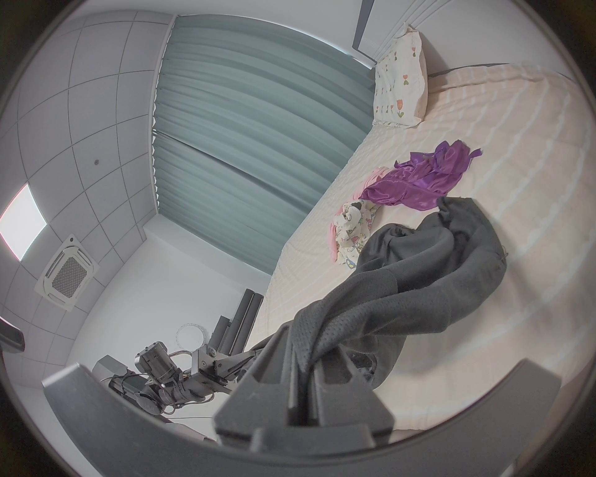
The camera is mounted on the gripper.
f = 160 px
Operator: Estimate depth: pixel <349, 208>. Roughly is fine. Say it as you would aloud.
Robot: Forty-eight centimetres
Operator: For pixel <170, 262> and pixel <272, 329>, how much farther from the camera is the first? Roughly is fine. Say it as you would aloud.
Robot: One hundred sixty-five centimetres
Operator: From where this photo was taken, how far away is pixel <312, 197>? Roughly is fine. Say it as you would aloud.
Robot: One hundred eighty-seven centimetres
Operator: What's the range from the camera to pixel <185, 112>? Roughly is fine. Say it as you would aloud.
Robot: One hundred thirty-six centimetres
Operator: Find the real distance, not the image one, between pixel <261, 333> and pixel <176, 308>. Roughly is fine. Say it as you would aloud.
Robot: Two hundred twenty-two centimetres
